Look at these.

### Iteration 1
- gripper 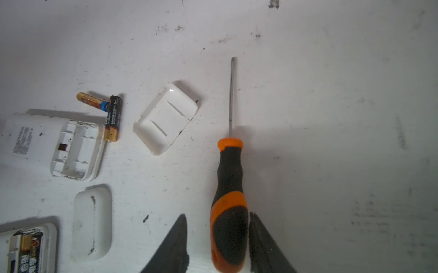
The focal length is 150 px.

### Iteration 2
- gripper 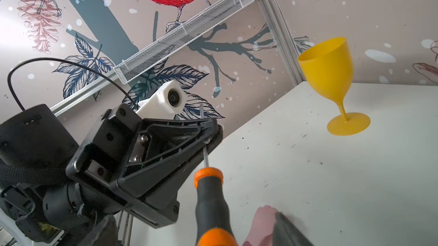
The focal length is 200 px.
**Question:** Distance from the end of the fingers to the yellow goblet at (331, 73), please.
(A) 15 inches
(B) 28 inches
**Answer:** (A)

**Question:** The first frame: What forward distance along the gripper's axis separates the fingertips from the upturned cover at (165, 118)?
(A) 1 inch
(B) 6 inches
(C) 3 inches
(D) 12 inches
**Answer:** (C)

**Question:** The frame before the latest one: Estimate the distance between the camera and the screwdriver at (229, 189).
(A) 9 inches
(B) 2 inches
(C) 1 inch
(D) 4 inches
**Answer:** (D)

